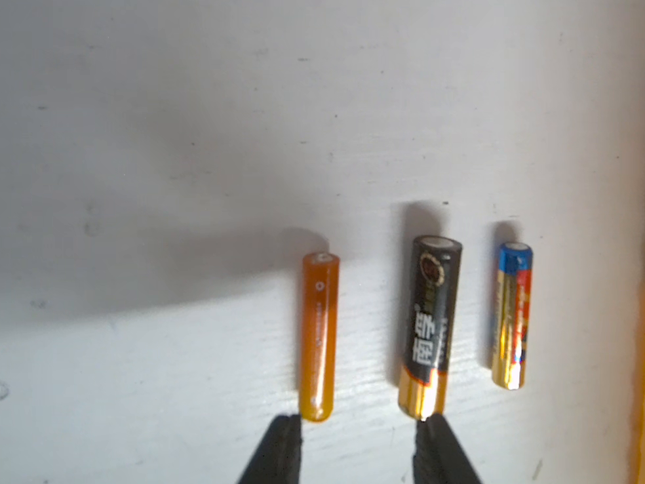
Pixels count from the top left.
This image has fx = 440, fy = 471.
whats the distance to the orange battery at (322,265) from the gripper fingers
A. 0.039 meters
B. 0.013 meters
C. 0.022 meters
A.

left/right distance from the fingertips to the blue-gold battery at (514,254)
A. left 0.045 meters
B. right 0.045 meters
B.

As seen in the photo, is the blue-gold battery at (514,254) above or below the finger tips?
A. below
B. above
B.

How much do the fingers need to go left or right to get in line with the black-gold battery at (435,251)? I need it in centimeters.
Right 2.0 centimeters

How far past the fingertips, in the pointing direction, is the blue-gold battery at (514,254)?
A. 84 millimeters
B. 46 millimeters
B.

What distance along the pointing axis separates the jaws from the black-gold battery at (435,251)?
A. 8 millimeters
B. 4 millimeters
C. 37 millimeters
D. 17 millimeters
C.

